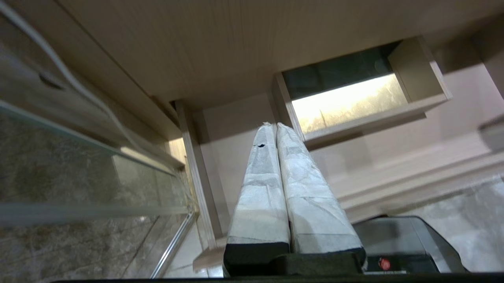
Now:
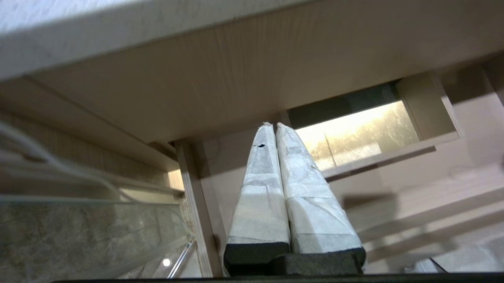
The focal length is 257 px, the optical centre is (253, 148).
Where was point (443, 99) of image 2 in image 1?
[431, 63]
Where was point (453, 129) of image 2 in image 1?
[441, 92]
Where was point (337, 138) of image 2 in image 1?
[332, 108]
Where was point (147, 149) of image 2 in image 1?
[150, 104]
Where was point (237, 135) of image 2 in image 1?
[235, 104]
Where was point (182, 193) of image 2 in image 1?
[183, 166]
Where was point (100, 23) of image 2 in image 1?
out of view
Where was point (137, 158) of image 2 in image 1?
[140, 116]
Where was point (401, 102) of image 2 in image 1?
[393, 75]
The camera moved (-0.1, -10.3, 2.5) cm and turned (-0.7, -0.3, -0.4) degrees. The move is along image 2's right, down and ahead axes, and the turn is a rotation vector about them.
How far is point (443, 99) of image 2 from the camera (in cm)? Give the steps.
Same point in image 1: (431, 63)
Lens distortion: small
Without the rotation = (431, 63) rotated by (0.7, 0.3, 0.4) degrees = (434, 60)
Shift in y = 60 - 99 = -39 px
Pixels from centre = 60 - 148 = -88 px
Depth = (focal length * move down - pixels from centre * move ahead) / shift = (257 * (-10.3) - (-88) * 2.5) / (-39) = (-2647.1 - (-220)) / (-39) = -2427.1 / (-39) = 62.2 cm
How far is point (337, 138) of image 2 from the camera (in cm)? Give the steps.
Same point in image 1: (332, 108)
Lens distortion: small
Without the rotation = (332, 108) rotated by (0.7, 0.3, 0.4) degrees = (334, 105)
Shift in y = 105 - 138 = -33 px
Pixels from centre = 105 - 148 = -43 px
Depth = (focal length * move down - pixels from centre * move ahead) / shift = (257 * (-10.3) - (-43) * 2.5) / (-33) = (-2647.1 - (-107.5)) / (-33) = -2539.6 / (-33) = 77.0 cm
